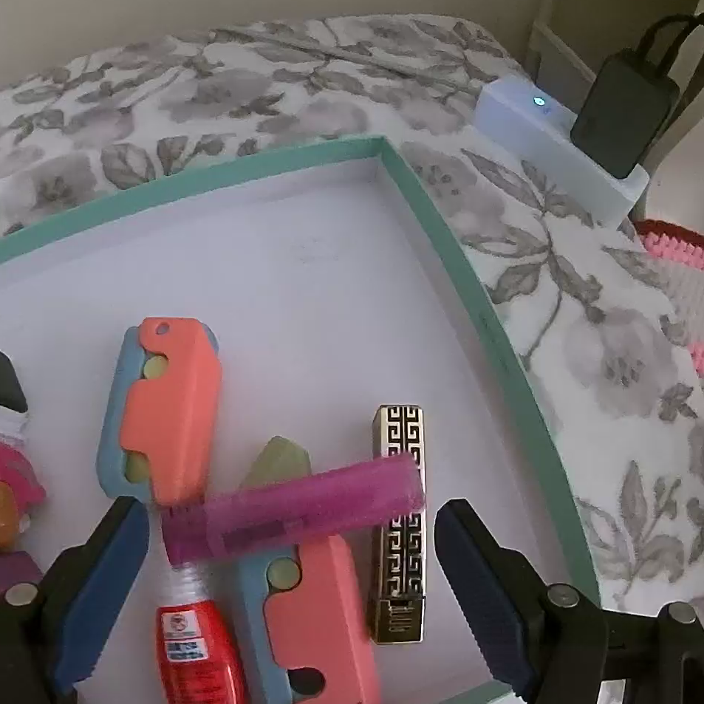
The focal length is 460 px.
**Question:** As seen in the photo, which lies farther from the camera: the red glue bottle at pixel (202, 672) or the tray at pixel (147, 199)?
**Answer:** The tray is farther.

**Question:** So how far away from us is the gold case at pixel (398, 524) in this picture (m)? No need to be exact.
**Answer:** Approximately 0.14 meters.

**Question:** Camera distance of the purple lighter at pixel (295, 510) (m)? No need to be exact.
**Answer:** Its depth is about 0.13 meters.

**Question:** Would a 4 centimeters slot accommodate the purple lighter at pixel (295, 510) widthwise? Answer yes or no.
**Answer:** yes

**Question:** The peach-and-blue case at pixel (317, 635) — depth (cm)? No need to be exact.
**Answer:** Maybe 13 centimeters.

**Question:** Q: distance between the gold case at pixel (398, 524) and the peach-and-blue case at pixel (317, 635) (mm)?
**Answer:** Approximately 44 millimeters.

